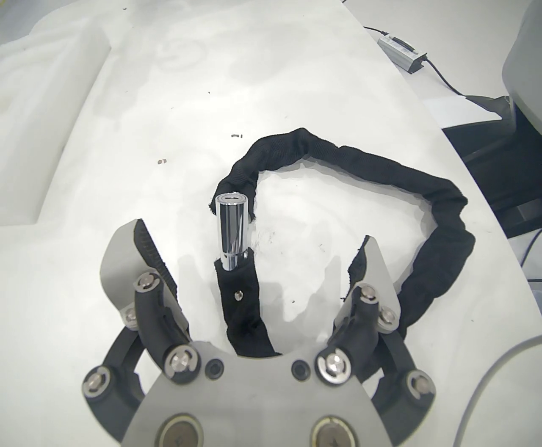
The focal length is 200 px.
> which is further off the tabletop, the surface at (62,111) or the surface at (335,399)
The surface at (335,399).
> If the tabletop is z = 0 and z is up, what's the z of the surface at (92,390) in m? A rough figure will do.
0.09 meters.
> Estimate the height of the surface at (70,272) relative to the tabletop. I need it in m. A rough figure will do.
0.00 meters.
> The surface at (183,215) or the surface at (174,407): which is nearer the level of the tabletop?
The surface at (183,215).
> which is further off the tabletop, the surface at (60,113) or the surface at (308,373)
The surface at (308,373).
